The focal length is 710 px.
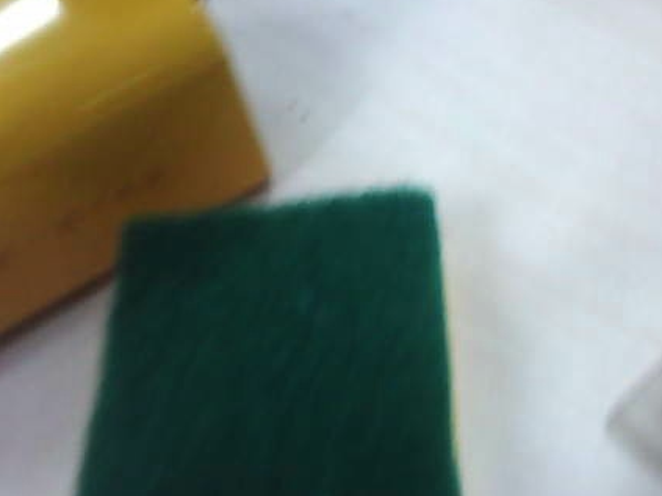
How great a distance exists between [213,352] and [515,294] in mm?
70

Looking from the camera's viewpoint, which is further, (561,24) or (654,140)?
(561,24)

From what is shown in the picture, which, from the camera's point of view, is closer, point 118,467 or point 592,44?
point 118,467

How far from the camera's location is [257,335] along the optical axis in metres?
0.135

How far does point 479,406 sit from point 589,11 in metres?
0.121

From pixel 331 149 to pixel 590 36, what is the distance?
3.12 inches

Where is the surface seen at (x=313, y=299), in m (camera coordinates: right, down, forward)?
(-0.003, 0.010, 0.137)

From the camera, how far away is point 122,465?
12.8 centimetres

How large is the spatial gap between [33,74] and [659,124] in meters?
0.144

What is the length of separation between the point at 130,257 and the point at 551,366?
9.2 cm

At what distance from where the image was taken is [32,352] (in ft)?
0.594

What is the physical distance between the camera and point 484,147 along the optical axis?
0.185 meters

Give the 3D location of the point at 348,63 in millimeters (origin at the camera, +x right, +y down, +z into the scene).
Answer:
(5, -54, 210)

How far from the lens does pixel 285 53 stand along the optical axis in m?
0.217

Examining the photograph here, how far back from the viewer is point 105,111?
0.485ft

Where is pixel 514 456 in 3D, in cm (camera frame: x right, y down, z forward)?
(3.7, 4.3, 14.3)

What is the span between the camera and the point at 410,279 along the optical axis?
13.5 centimetres

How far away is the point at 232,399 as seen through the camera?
5.10 inches

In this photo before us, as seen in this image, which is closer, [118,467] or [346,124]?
[118,467]

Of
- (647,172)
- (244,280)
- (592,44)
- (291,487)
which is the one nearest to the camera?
(291,487)

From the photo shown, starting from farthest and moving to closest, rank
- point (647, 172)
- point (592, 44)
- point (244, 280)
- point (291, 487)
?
point (592, 44) → point (647, 172) → point (244, 280) → point (291, 487)

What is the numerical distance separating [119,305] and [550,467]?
0.302 feet

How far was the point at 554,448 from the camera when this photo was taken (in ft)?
0.465
